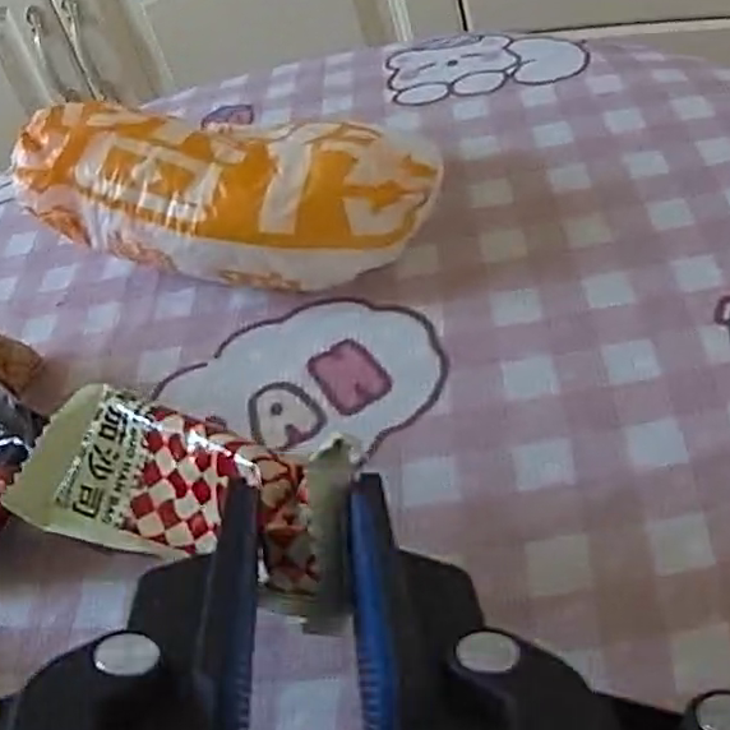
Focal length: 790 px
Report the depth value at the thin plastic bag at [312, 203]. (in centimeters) around 19.6 cm
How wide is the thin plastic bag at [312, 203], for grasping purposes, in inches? around 1.7 in
